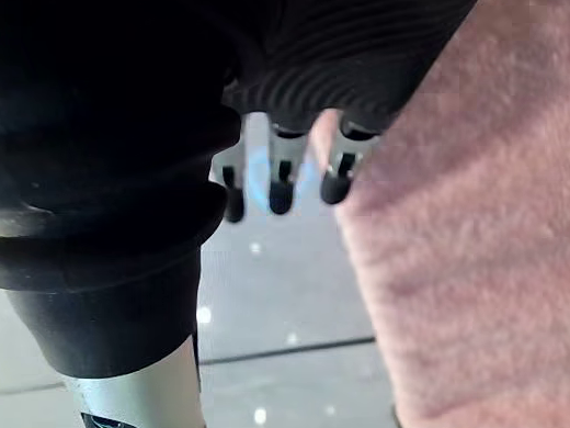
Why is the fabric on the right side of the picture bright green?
The fabric on the right is not green; it is pink.

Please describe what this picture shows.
The picture shows a close view of dark gripper parts with three slender, dark-tipped fingers, beside a soft pink fabric and above a grey surface with a dark line across it.

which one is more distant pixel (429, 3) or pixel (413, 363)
Pixel (413, 363)

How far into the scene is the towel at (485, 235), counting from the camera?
Roughly 21.4 cm

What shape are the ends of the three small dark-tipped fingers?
Rounded

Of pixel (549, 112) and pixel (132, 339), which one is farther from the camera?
Pixel (549, 112)

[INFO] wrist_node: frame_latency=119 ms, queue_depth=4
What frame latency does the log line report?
119 ms

